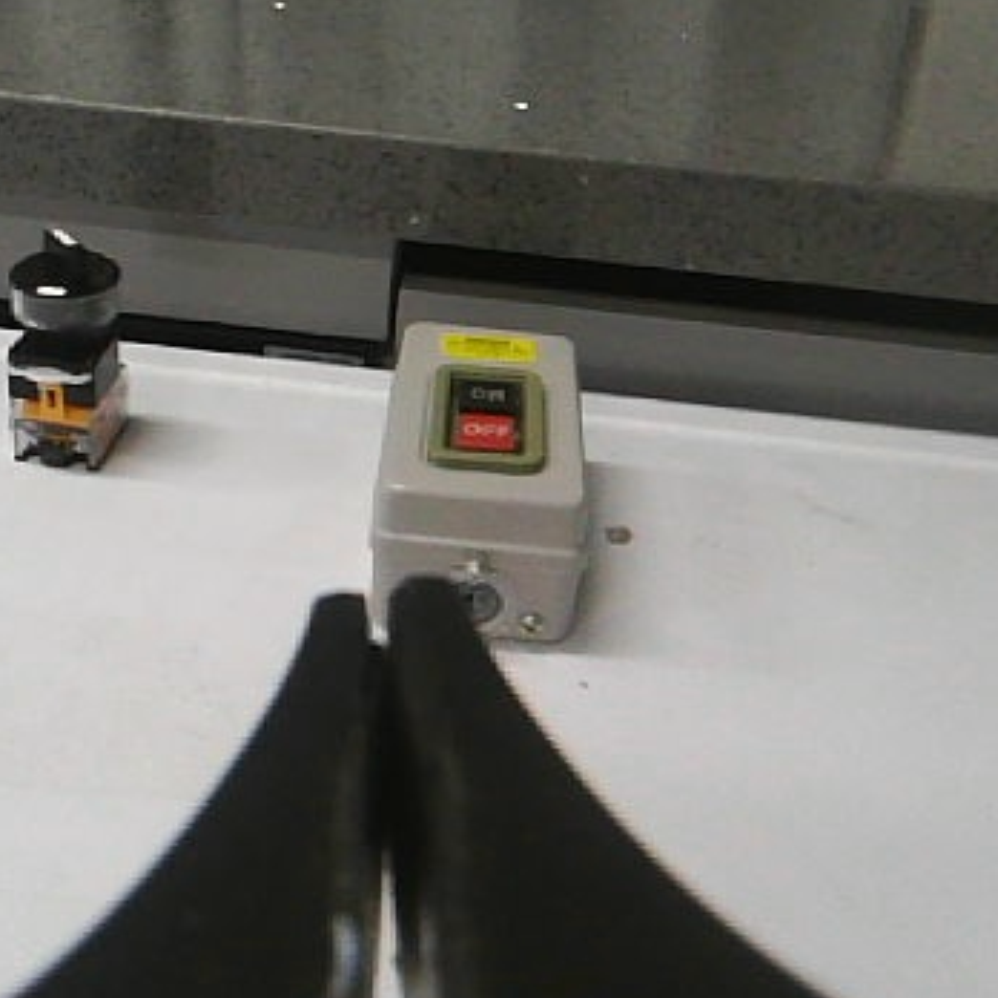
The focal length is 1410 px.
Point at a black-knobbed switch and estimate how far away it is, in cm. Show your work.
Position in the image: (64, 351)
Opposite edges: (60, 230), (70, 465)
Apparent size = sqrt((70 - 60)^2 + (465 - 230)^2) = 235 px
Physical size ≈ 7.7 cm
Depth = focal length * physical size / apparent size = 1410 * 7.7 / 235 = 46.2 cm
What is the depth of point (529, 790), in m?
0.081
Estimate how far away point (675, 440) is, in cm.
50.4
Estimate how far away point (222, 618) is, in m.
0.402
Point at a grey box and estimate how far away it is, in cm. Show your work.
Position in the image: (477, 483)
Opposite edges: (376, 477), (588, 489)
Apparent size = sqrt((588 - 376)^2 + (489 - 477)^2) = 212 px
Physical size ≈ 5.7 cm
Depth = focal length * physical size / apparent size = 1410 * 5.7 / 212 = 37.9 cm
